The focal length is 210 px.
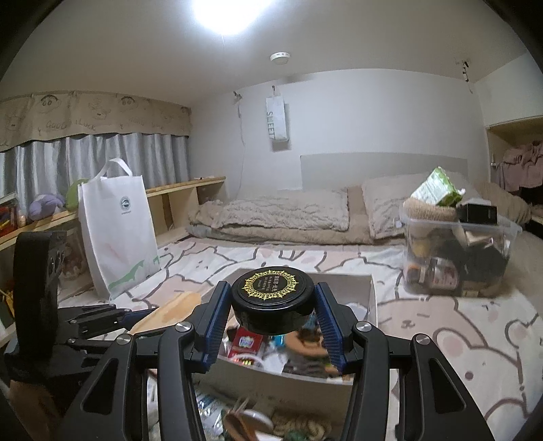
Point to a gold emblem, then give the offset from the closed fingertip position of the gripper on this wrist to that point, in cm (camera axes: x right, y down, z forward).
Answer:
(271, 284), offset (-0.2, -0.7, -1.3)

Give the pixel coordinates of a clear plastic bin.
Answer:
(458, 250)

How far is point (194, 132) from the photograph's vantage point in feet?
4.674

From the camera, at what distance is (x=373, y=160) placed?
1.099m

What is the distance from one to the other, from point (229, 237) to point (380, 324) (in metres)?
0.797

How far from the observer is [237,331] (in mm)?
351

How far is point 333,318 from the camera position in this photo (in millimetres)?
83

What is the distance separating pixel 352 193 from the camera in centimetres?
110.0

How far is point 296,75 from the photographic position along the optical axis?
3.508ft

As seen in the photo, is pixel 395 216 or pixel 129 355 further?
pixel 395 216

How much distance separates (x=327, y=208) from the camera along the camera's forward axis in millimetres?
962

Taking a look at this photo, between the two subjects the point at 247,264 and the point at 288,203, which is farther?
the point at 288,203

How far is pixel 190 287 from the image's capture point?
611mm

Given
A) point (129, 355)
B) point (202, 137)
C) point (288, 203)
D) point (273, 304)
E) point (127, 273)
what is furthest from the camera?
point (202, 137)

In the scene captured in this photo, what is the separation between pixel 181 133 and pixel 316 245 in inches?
50.47

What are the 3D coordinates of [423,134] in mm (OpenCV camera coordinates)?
(921, -609, 939)

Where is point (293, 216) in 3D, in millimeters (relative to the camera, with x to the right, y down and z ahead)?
(92, -79, 968)

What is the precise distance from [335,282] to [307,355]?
17.2 cm

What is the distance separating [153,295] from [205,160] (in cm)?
119.1

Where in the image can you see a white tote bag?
[115,231]
